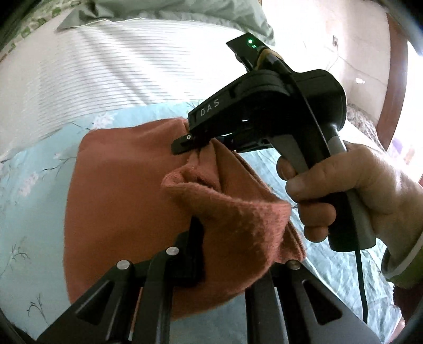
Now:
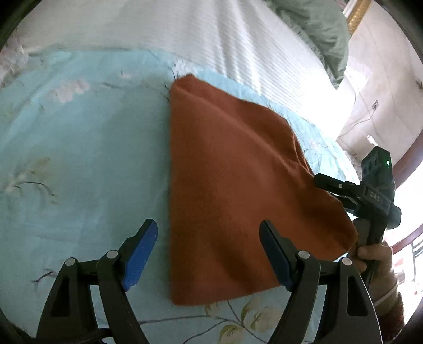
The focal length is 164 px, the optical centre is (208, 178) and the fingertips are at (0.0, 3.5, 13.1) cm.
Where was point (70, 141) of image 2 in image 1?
[31, 219]
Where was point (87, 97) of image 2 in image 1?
[37, 185]
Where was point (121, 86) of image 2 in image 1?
[55, 166]
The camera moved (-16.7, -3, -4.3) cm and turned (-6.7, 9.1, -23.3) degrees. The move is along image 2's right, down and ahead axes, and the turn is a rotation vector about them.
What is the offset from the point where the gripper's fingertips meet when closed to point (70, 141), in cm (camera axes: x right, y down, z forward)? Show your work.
Same point in image 1: (31, 219)
Lens distortion: too large to triangulate
Estimated depth ~ 14.0 cm
Right of the camera ~ -16.5 cm
Down from the camera ~ -4.4 cm
From the fingertips = (right, down, depth) - fingertips = (-16.5, -4.4, 14.0) - (0.0, 3.5, 13.1) = (-16.5, -7.9, 0.9) cm
Would closing now pinch that exact spot? no
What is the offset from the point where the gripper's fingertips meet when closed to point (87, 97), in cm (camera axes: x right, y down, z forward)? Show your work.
Same point in image 1: (37, 185)
Lens distortion: too large to triangulate
Estimated depth ~ 17.1 cm
Right of the camera ~ -18.0 cm
Down from the camera ~ -12.0 cm
From the fingertips = (right, down, depth) - fingertips = (-18.0, -12.0, 17.1) - (0.0, 3.5, 13.1) = (-18.0, -15.5, 4.0) cm
Would closing now pinch that exact spot? no
